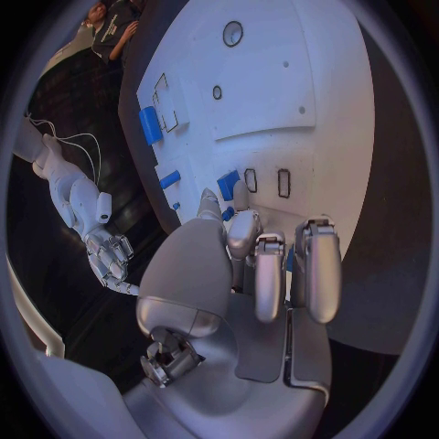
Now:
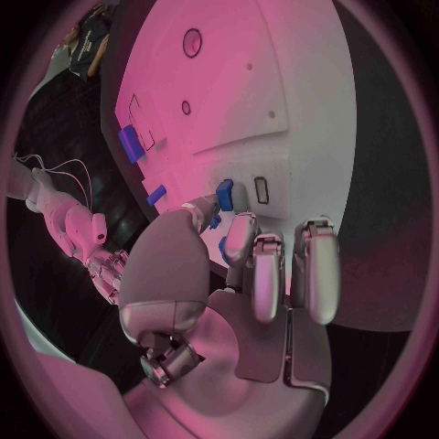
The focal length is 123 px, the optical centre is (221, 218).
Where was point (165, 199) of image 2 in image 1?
[177, 186]
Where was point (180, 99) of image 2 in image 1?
[212, 84]
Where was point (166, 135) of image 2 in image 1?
[190, 120]
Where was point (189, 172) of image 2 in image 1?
[209, 159]
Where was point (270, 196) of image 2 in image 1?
[291, 190]
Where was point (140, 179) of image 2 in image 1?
[153, 164]
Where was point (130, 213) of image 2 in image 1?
[135, 202]
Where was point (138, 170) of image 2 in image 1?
[152, 155]
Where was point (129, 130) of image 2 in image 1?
[150, 111]
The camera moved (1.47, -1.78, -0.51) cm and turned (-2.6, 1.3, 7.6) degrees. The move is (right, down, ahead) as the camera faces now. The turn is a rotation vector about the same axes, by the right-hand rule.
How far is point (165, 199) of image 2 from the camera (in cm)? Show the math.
Match in image 1: (177, 186)
Lens distortion: too large to triangulate
Depth ≈ 24.1 cm
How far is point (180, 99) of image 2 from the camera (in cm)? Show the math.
Match in image 1: (212, 84)
Lens distortion: too large to triangulate
Depth ≈ 9.9 cm
